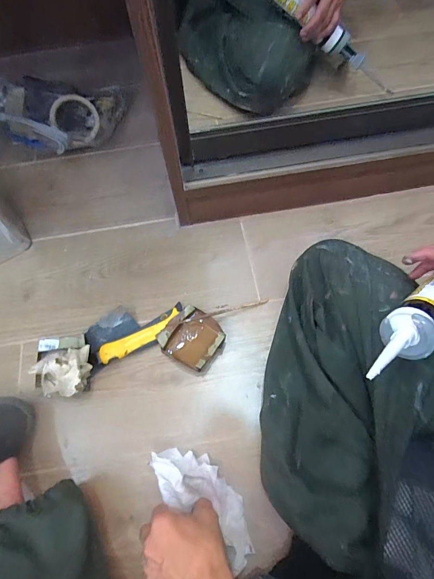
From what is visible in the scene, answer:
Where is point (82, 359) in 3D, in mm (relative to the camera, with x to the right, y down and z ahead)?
(-195, 102, 506)

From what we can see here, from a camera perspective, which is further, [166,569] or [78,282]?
[78,282]

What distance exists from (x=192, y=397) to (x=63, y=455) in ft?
0.664

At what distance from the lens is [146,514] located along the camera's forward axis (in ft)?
1.538

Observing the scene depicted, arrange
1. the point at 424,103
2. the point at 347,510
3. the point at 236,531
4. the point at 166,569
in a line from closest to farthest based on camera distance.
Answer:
the point at 166,569 < the point at 347,510 < the point at 236,531 < the point at 424,103

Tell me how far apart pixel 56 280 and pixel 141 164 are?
0.960ft

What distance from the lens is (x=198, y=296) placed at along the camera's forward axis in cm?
60.7

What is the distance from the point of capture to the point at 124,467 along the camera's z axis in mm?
500

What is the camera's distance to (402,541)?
0.347 metres

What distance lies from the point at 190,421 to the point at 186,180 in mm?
382

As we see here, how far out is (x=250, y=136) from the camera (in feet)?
1.824

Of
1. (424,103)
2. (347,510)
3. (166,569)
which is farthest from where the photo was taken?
(424,103)

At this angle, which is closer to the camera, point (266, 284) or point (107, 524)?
point (107, 524)

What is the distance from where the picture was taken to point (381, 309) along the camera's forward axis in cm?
44.8

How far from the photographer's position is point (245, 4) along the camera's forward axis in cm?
72.7

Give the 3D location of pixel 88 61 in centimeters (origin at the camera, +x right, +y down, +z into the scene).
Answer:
(-34.1, -60.3, 92.0)

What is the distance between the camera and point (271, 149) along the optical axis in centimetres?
58.5

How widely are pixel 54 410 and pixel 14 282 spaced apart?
0.811ft

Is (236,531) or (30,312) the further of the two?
(30,312)

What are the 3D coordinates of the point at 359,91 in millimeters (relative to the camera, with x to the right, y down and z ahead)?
(369, -514, 901)

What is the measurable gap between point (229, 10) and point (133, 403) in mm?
834

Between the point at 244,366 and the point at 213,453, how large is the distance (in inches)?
5.29

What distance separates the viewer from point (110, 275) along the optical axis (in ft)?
2.033
